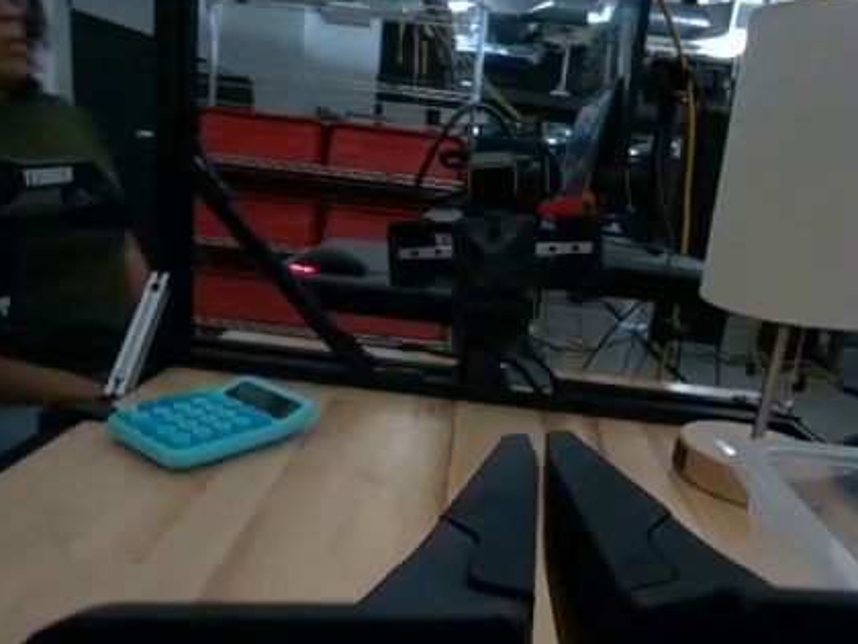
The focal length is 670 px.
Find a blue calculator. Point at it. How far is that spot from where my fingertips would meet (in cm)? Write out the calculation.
Where the fingertips would meet: pixel (523, 461), depth ≈ 10.9 cm
Blue calculator: pixel (191, 428), depth ≈ 54.0 cm
Ahead = object depth - fingertip depth = 54.0 - 10.9 = 43.1 cm
Right of the fingertips ≈ -22.9 cm
Down from the fingertips ≈ 4.7 cm
Total distance = √(ahead² + right² + down²) = √(43.1² + (-22.9)² + 4.7²) = 49.0 cm
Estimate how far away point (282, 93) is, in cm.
439.0
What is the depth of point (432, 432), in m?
0.654
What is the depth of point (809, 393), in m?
3.951
